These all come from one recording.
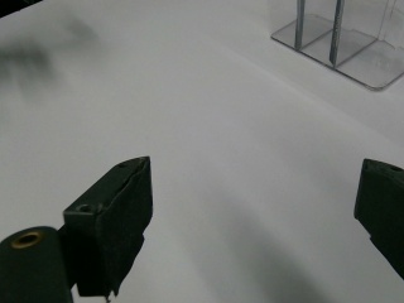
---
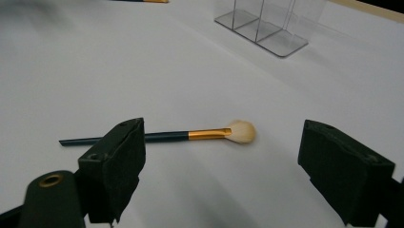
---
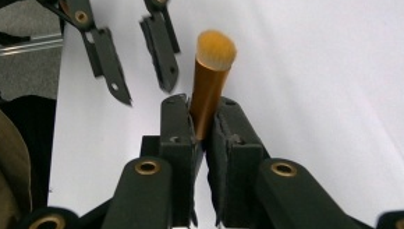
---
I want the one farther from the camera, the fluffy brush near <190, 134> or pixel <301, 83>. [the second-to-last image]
pixel <301, 83>
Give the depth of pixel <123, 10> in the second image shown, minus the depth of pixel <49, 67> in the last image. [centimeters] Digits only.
-68.3
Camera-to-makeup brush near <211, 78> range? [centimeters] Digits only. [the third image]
7.8
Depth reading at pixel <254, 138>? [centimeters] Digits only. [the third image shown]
8.2
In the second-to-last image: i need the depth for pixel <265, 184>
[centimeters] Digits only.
14.9
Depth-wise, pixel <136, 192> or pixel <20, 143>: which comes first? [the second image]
pixel <136, 192>
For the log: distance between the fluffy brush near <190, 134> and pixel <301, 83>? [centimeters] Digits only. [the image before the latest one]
13.1
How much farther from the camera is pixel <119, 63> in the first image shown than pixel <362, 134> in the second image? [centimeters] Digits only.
14.1
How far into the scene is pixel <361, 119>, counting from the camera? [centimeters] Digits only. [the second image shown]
18.4
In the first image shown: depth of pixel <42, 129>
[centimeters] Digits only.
27.6
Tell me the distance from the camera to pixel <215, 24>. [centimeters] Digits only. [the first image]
31.5
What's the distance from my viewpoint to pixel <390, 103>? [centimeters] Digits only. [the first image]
18.5
